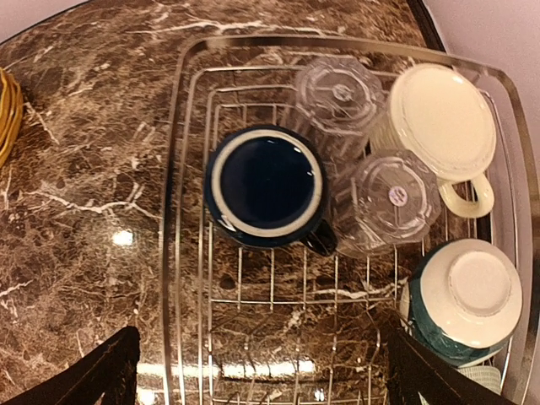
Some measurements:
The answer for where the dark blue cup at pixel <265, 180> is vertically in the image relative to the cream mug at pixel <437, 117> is down.
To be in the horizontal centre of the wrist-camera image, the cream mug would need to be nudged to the left.
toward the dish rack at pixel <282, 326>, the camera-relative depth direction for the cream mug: farther
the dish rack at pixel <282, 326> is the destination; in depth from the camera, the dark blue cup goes farther
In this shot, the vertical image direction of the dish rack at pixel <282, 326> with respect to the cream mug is down.
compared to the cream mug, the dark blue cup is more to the left in this shot.
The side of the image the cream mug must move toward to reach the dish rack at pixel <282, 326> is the left.
